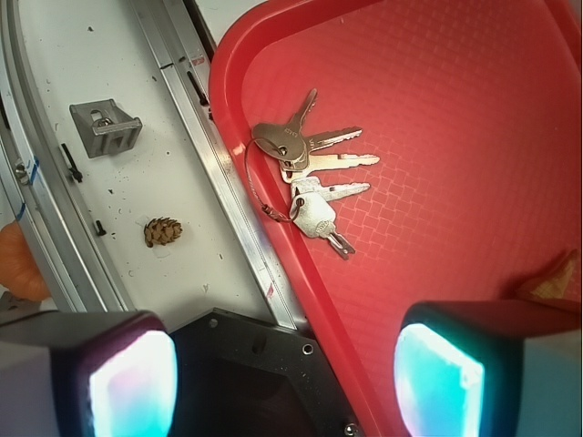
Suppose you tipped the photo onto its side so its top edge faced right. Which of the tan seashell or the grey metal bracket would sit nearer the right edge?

The grey metal bracket

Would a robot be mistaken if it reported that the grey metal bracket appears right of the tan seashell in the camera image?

Yes

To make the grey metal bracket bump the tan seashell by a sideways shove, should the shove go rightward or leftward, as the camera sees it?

Rightward

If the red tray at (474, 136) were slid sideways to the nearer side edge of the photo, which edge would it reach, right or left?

Right

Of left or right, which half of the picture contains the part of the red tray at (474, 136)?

Right

